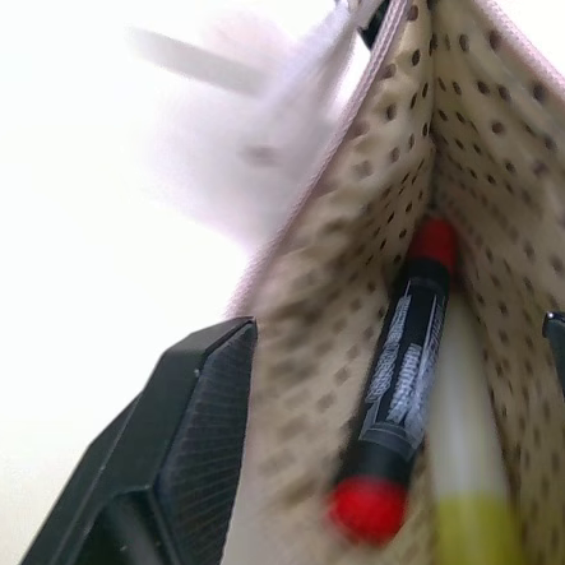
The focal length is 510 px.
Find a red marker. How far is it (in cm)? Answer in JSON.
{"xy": [399, 384], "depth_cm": 14.7}
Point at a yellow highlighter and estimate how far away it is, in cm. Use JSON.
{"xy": [472, 512], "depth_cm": 14.5}
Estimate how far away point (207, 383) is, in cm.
7.1
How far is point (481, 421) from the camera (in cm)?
15.8
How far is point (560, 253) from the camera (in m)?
0.11
